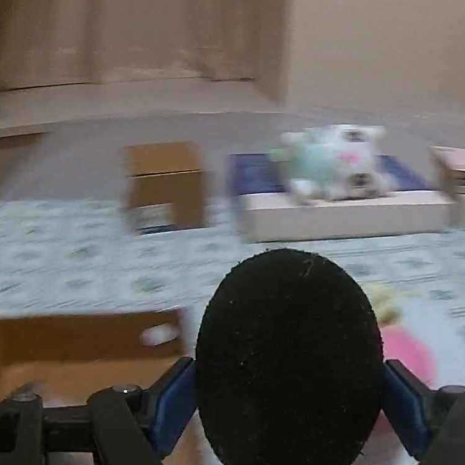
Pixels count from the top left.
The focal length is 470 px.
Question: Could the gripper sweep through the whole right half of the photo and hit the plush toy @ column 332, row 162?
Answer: Yes

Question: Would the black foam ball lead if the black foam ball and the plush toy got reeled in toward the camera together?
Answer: Yes

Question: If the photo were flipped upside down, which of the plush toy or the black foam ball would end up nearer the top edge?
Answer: The black foam ball

